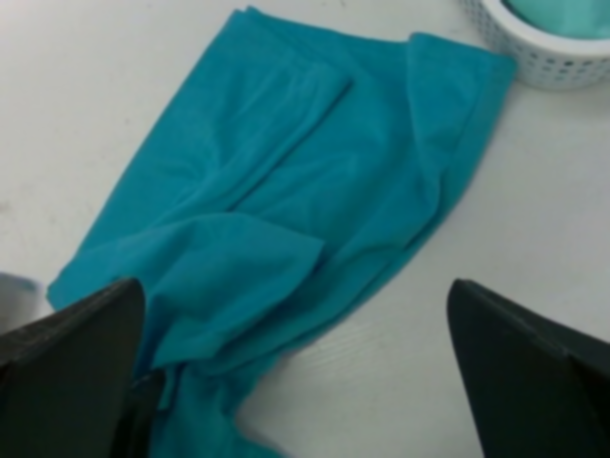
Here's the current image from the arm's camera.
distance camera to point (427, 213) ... 37 cm.
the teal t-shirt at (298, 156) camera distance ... 42 cm.
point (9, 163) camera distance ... 48 cm.
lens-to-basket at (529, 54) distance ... 35 cm.
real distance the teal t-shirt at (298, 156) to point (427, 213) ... 12 cm.
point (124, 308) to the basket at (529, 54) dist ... 33 cm.
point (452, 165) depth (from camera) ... 38 cm.
